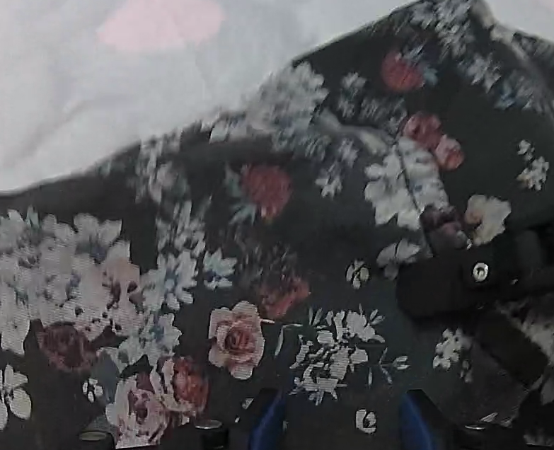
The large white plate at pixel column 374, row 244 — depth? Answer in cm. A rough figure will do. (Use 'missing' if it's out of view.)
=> missing
Depth to the point at column 90, row 316, please. Answer in cm. A rough figure will do.
=> 16
